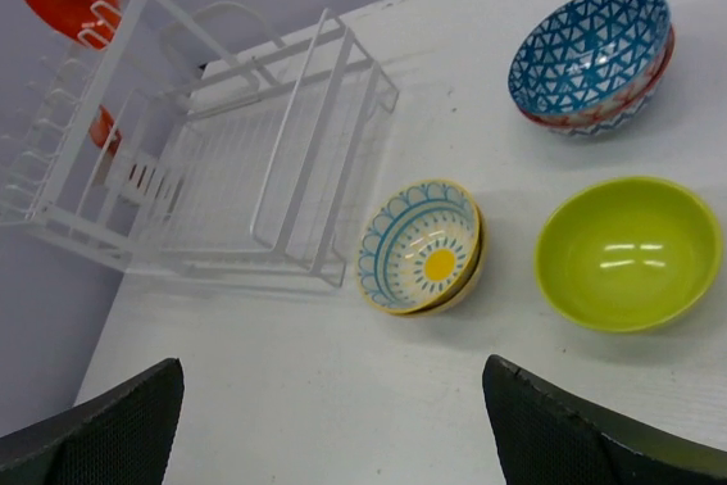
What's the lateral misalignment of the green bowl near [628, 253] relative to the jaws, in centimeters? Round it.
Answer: 21 cm right
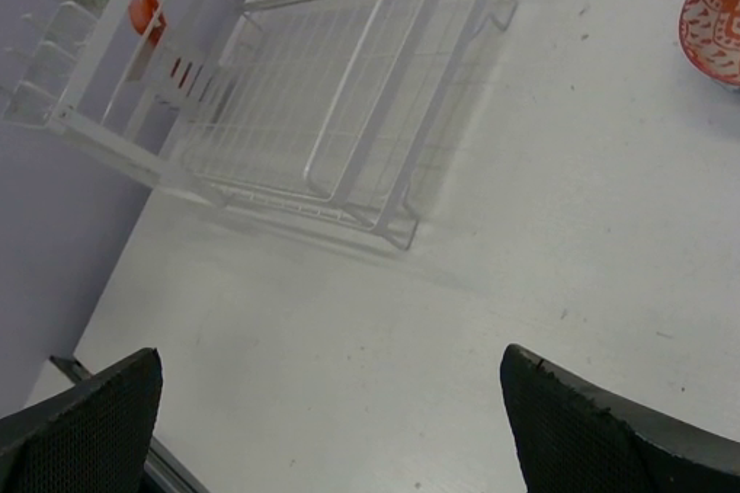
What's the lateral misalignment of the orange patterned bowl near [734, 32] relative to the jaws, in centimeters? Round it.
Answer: 26 cm right
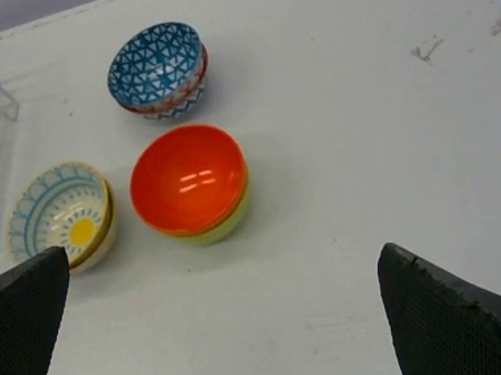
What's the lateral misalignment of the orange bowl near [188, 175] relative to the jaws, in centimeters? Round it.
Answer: 4 cm left
